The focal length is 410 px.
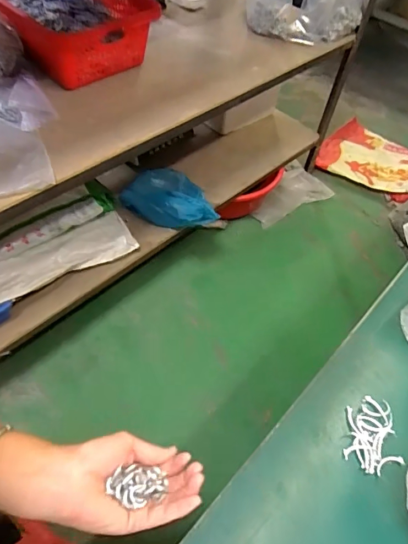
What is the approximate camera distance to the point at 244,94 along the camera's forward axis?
3.308 feet

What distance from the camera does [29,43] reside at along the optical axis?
941 millimetres

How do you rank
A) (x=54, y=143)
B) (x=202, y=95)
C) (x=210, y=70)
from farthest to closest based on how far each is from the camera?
(x=210, y=70), (x=202, y=95), (x=54, y=143)

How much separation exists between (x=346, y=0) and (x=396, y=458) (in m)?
1.21

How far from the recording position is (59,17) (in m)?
1.00

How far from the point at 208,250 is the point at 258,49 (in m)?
0.64

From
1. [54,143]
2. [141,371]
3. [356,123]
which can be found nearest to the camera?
[54,143]

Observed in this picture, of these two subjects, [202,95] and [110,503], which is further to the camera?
[202,95]

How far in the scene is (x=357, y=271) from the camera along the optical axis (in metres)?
1.36

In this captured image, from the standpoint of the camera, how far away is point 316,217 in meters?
1.59

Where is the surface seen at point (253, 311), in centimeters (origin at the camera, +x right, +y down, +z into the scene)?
(14.5, 11.6, 129.5)

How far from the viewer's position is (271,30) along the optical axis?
1168 millimetres

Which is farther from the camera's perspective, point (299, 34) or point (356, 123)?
point (356, 123)

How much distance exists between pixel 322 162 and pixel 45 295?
49.10 inches

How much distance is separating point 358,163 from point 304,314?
2.790 ft

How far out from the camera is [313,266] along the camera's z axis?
54.90 inches

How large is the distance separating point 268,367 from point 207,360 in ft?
0.55

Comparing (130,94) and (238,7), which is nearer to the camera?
(130,94)

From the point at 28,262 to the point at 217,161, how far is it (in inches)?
28.63

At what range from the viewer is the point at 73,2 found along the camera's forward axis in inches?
42.25

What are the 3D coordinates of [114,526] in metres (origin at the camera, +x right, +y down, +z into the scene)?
(-0.072, 0.198, 0.341)

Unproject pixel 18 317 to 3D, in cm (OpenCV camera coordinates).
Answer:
(-45.5, 10.9, 99.7)

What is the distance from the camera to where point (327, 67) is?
87.44 inches
